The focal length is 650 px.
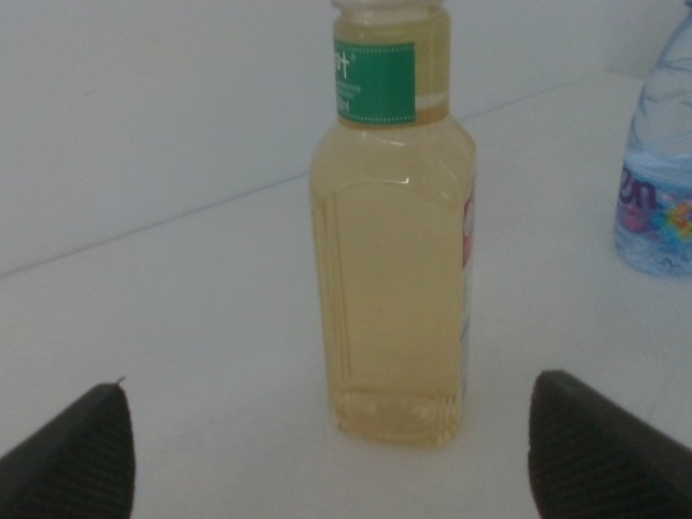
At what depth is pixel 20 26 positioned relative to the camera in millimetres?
389

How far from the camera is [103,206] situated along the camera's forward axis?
0.468 meters

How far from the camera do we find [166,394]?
1.101 feet

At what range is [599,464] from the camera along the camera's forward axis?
0.308 feet

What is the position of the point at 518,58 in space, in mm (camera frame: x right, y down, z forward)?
(163, -191, 632)

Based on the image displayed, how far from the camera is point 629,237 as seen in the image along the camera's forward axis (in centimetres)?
38.8

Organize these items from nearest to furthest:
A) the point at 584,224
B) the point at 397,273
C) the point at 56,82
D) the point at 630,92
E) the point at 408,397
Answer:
1. the point at 397,273
2. the point at 408,397
3. the point at 56,82
4. the point at 584,224
5. the point at 630,92

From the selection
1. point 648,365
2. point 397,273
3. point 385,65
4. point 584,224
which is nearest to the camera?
point 385,65

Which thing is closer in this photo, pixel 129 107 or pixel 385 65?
pixel 385 65

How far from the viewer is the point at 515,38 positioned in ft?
2.029

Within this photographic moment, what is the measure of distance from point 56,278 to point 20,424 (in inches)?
5.50

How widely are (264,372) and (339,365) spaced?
78mm

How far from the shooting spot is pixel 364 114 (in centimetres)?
22.4

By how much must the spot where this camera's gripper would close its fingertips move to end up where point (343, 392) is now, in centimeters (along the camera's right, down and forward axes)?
(0.1, 3.0, 17.1)

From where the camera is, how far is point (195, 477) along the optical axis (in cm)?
28.9

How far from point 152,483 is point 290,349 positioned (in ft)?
0.341

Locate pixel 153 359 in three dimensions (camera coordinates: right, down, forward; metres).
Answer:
(-0.108, 0.056, 0.360)

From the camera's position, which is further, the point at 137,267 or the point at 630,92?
the point at 630,92

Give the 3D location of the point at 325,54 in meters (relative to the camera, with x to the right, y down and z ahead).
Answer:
(-0.017, -0.161, 0.513)

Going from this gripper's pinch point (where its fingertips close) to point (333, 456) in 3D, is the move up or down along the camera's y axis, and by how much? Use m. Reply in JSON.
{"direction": "down", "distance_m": 0.060}

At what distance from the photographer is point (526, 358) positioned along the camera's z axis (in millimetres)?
341

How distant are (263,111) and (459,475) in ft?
1.065

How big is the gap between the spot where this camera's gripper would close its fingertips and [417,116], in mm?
134

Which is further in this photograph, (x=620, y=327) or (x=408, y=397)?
(x=620, y=327)

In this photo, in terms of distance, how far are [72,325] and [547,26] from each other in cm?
50.4

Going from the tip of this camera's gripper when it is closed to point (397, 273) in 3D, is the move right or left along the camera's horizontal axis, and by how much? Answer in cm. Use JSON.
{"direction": "right", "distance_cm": 2.1}

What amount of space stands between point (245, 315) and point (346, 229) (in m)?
0.166
